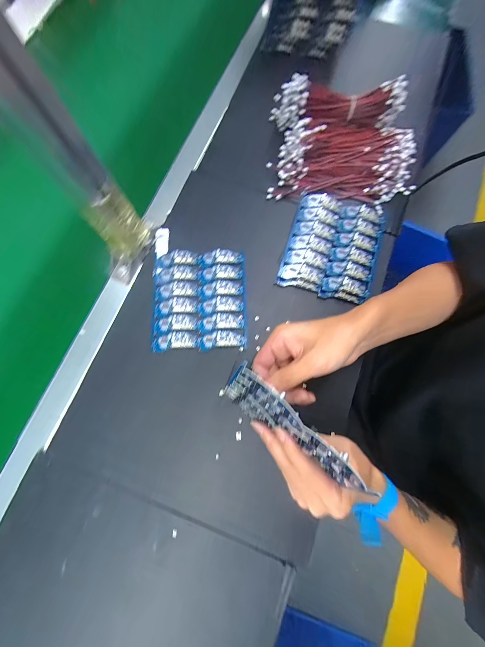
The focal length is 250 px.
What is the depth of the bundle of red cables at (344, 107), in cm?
41.2
